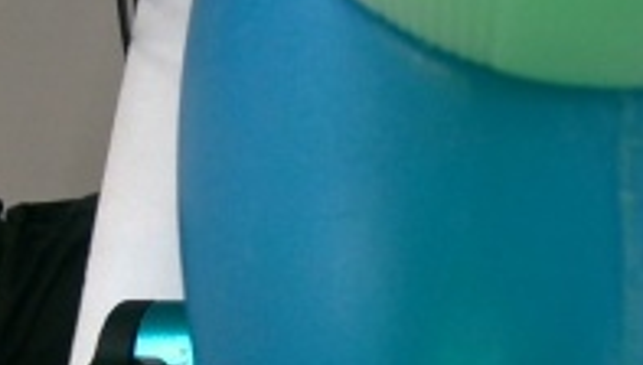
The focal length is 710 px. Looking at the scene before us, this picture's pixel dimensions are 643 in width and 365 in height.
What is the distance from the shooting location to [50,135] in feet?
3.951

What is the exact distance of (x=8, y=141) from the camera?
120.4 centimetres

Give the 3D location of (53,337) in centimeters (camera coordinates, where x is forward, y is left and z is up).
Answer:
(42.3, 15.1, -9.0)

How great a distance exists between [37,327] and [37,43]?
99.9cm

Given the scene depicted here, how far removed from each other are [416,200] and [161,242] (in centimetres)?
26.5

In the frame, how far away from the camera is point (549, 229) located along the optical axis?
4.9cm

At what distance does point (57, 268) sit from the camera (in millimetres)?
442

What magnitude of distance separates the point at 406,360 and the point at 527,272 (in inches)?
0.43

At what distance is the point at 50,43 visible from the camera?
1.309m

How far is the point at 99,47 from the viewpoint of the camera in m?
1.298

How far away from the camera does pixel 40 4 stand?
1361 mm

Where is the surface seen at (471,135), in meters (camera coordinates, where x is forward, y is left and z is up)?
(0.051, -0.011, 0.003)

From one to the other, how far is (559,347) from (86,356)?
262 mm

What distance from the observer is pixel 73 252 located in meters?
0.451

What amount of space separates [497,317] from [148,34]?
1.119ft

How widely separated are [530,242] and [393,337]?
0.040 feet

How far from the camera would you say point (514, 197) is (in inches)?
1.96

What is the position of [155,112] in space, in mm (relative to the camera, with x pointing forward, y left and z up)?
(341, 75, 32)
